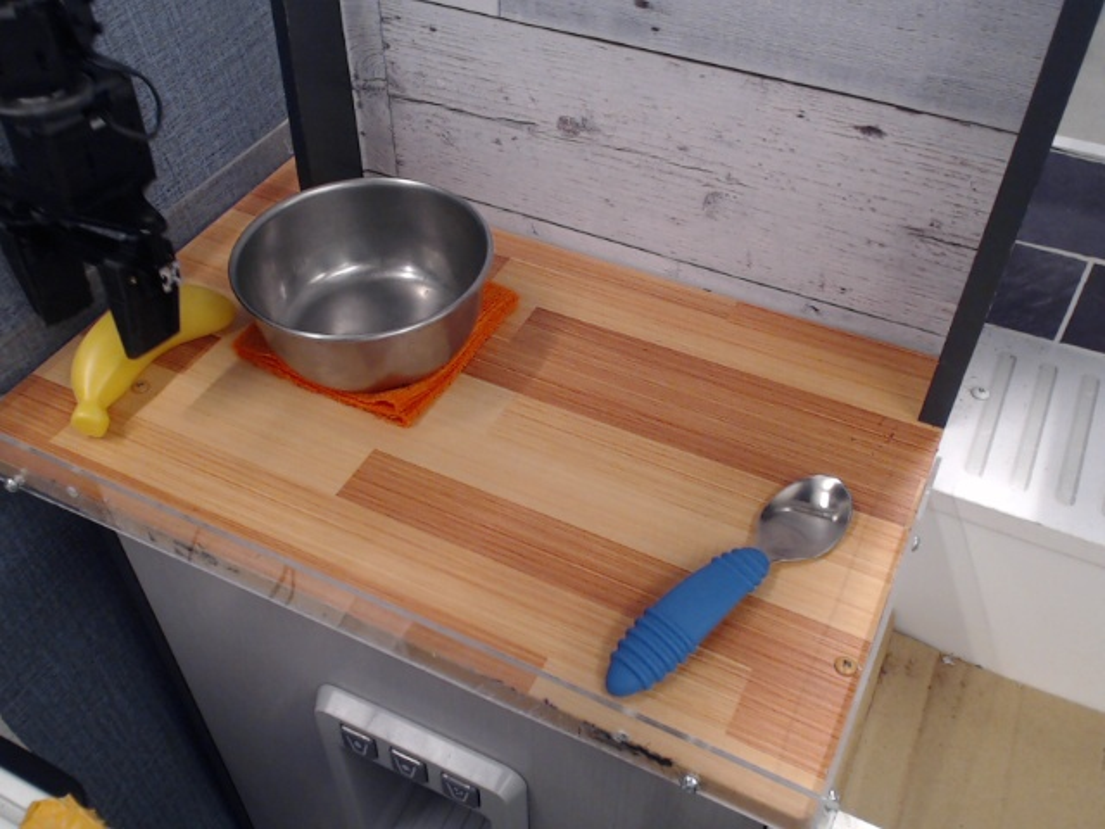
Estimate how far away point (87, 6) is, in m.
0.411
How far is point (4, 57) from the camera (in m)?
0.386
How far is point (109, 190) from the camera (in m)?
0.432
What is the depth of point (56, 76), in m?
0.393
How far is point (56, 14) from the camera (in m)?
0.395
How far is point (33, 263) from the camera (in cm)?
45.8
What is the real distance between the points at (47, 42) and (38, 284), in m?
0.119
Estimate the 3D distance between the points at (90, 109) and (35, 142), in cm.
2.5
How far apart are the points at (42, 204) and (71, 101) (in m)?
0.050
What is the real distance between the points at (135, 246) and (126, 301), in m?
0.023
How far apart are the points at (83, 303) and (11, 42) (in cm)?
13.6
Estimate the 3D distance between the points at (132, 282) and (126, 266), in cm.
0.7
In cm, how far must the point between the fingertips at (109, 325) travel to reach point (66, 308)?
2.6
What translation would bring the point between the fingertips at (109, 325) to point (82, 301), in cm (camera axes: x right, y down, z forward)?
-1.9, -1.2, 1.5
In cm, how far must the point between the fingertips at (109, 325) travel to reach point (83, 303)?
2.7
